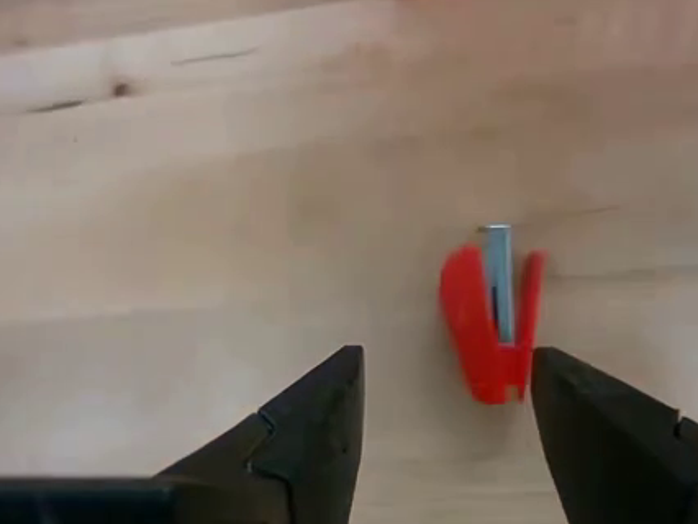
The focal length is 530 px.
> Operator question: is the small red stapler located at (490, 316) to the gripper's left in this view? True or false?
False
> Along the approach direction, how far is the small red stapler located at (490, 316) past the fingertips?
Roughly 1.3 inches
